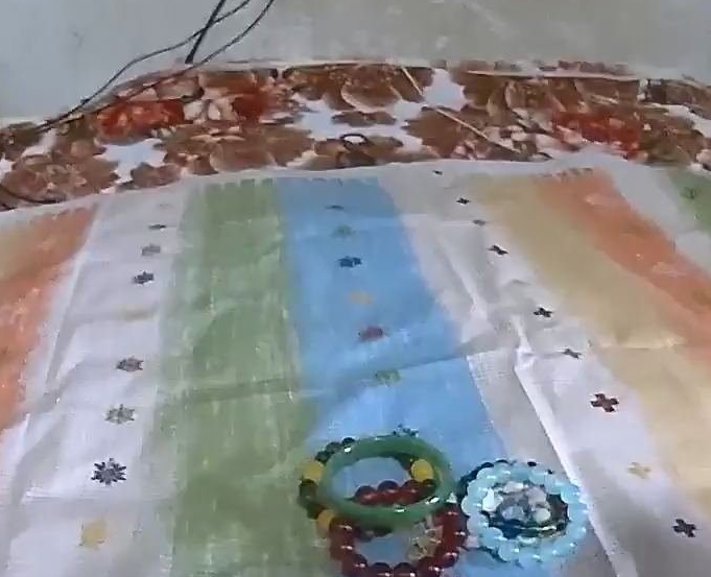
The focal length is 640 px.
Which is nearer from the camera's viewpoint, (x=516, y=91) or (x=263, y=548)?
(x=263, y=548)

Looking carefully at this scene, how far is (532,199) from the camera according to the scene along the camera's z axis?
0.73 m

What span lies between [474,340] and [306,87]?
644 millimetres

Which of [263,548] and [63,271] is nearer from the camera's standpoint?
[263,548]

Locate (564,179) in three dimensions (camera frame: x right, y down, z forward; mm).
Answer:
(264, -148, 793)

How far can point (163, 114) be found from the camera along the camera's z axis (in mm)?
946

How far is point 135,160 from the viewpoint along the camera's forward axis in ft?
2.76

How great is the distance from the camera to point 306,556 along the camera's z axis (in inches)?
12.33

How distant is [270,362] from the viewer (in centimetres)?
46.7

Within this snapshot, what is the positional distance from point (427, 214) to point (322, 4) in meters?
0.49

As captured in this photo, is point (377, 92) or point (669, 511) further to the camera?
point (377, 92)

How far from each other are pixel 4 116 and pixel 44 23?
170 mm

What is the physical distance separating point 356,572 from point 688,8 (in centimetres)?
116.6

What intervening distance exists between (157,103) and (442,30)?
469 millimetres

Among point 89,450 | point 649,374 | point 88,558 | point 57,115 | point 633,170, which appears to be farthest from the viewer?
point 57,115

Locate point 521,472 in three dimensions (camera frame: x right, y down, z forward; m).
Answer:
(0.097, 0.105, 0.353)

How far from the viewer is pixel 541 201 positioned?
0.72m

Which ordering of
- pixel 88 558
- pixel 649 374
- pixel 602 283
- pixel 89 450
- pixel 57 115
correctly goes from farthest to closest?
1. pixel 57 115
2. pixel 602 283
3. pixel 649 374
4. pixel 89 450
5. pixel 88 558

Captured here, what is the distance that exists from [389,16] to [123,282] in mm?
660

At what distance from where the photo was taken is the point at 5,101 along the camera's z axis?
0.95m

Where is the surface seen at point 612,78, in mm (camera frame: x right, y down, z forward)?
(445, -396, 1051)

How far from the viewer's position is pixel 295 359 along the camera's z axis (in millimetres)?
469

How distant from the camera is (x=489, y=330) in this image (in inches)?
19.31
